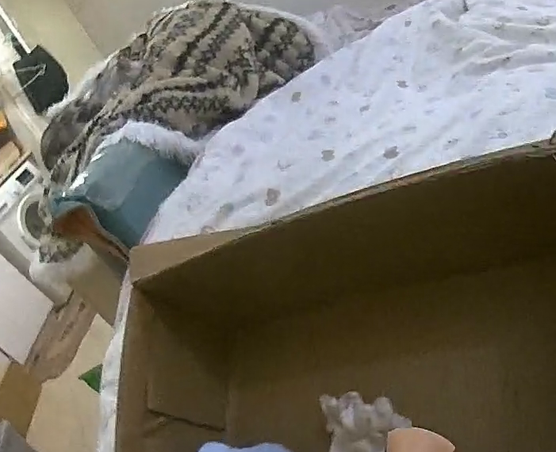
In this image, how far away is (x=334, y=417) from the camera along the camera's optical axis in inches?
10.87

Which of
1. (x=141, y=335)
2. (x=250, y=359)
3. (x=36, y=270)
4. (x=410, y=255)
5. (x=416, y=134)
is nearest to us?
(x=410, y=255)

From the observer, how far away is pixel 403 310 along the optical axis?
12.16 inches

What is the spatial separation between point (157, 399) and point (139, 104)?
600 millimetres

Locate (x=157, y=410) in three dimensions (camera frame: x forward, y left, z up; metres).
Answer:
(0.302, 0.084, -0.115)

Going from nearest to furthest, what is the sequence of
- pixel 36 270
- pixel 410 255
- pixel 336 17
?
pixel 410 255, pixel 36 270, pixel 336 17

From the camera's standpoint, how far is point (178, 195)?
2.261 ft

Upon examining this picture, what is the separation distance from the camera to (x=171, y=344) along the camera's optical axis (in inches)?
13.18

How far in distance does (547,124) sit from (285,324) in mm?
374

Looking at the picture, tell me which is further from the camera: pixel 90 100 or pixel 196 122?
pixel 90 100

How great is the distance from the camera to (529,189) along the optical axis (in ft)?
0.715

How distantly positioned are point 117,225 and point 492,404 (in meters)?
0.543

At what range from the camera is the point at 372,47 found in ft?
3.096

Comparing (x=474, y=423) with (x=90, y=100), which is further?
(x=90, y=100)

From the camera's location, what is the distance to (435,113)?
26.28 inches

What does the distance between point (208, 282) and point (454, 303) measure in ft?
0.522

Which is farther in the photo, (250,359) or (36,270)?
(36,270)

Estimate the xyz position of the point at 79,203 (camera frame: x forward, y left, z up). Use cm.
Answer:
(61.7, 26.4, 4.5)

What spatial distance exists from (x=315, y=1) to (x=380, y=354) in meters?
1.515

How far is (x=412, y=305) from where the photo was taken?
12.09 inches

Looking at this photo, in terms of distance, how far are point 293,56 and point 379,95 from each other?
313 millimetres

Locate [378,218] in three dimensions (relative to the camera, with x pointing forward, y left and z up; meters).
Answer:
(0.255, -0.052, 0.004)

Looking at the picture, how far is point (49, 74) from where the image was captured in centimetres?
298.3
